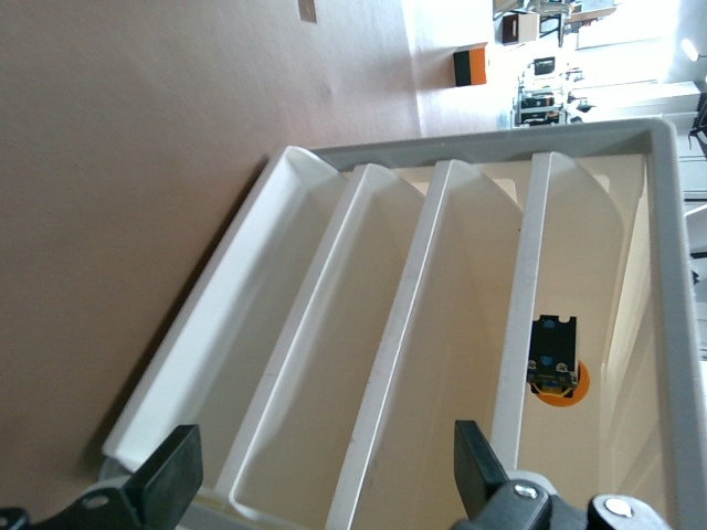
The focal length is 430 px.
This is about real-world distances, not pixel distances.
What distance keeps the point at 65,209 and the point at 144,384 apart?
10.9 cm

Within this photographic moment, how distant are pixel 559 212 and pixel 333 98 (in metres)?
0.272

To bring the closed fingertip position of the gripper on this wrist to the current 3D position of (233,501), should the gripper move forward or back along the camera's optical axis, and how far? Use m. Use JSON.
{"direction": "forward", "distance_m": 0.054}

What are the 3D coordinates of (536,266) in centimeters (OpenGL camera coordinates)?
(9.8, 0.2, -23.4)

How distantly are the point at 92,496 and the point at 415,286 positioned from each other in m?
0.192

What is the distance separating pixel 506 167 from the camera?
30.6cm

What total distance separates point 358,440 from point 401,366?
48mm

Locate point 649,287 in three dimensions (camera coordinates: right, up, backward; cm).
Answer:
(15.3, -0.9, -22.3)

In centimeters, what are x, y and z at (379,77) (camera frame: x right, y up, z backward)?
(3.0, 25.6, -56.9)

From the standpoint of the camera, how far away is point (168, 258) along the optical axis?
11.05 inches

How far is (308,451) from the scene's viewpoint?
26.3 centimetres

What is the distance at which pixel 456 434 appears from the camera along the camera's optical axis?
0.144 m

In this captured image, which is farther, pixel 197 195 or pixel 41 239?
pixel 197 195

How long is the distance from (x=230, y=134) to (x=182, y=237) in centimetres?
9.2

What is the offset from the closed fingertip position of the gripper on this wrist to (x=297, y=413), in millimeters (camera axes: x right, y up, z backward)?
(-26, -26, -97)

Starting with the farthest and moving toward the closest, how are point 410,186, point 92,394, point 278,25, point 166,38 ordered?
1. point 278,25
2. point 410,186
3. point 166,38
4. point 92,394

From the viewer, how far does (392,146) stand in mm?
332

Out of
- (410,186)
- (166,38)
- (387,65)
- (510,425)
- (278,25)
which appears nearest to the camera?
(510,425)

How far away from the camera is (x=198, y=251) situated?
304 millimetres

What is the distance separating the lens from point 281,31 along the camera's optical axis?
37.5 centimetres

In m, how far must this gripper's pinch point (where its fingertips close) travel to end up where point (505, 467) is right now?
0.078

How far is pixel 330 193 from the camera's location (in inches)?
14.75

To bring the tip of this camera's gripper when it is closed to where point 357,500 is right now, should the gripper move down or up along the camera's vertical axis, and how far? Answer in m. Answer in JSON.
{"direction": "down", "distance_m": 0.044}

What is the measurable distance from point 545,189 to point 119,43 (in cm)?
26.6

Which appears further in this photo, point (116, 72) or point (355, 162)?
point (355, 162)

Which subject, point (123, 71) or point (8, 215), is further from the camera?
point (123, 71)

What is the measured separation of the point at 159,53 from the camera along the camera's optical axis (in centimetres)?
26.7
